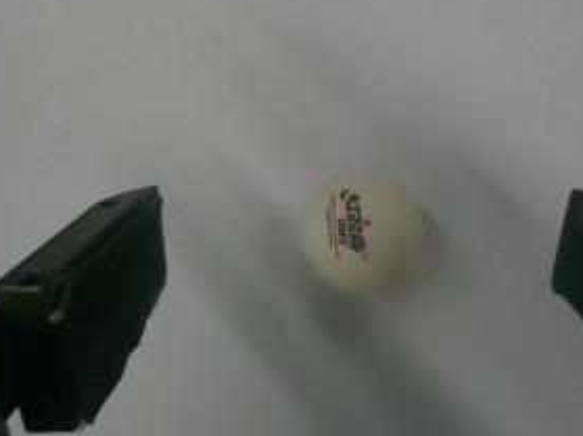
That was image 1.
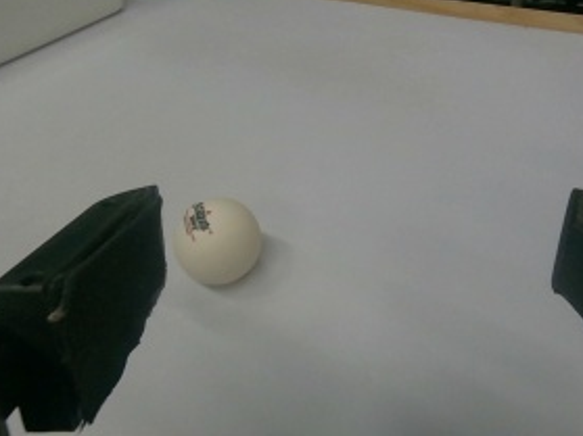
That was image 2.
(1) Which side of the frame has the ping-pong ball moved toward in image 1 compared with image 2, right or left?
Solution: Right.
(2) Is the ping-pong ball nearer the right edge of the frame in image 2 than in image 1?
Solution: No.
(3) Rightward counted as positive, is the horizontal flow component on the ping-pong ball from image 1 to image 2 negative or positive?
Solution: Negative.
